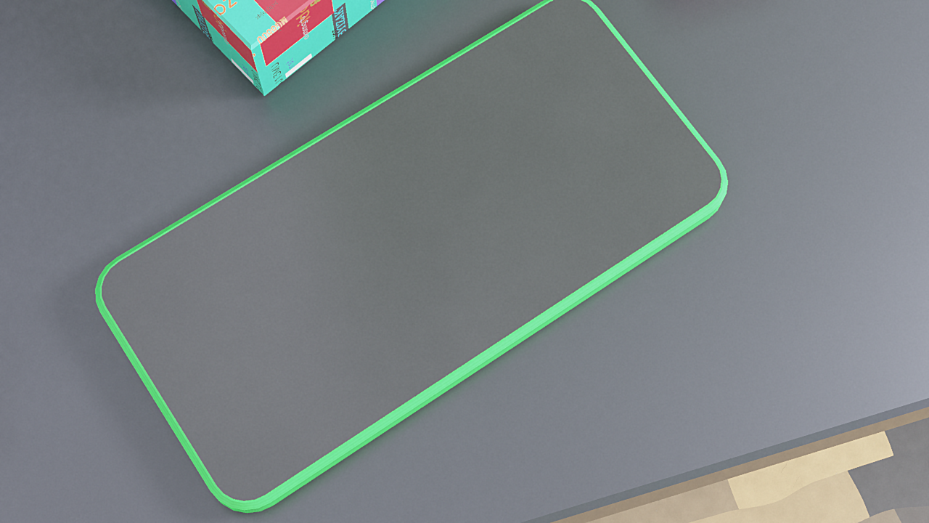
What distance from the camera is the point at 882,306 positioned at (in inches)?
14.21

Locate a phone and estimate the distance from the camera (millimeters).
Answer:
(406,249), 356 millimeters

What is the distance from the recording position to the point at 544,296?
35.2 centimetres

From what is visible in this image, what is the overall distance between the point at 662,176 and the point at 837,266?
54mm

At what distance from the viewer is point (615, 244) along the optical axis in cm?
35.7

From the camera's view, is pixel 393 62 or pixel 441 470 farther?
pixel 393 62

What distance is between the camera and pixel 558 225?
14.11 inches

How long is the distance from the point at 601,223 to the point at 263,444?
0.347 feet

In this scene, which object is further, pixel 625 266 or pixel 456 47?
pixel 456 47

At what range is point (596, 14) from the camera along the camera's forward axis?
1.243 feet

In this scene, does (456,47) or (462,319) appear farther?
(456,47)

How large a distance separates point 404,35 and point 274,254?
0.077 meters

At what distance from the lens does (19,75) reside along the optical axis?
379 mm

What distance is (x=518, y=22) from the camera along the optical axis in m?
0.378

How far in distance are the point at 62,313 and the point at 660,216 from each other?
16.1 centimetres

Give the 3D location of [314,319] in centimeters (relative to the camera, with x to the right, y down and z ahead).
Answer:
(-3.9, 1.5, 34.9)

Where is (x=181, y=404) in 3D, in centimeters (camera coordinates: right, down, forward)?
(-7.2, 3.6, 34.1)

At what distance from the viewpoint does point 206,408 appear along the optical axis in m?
0.341
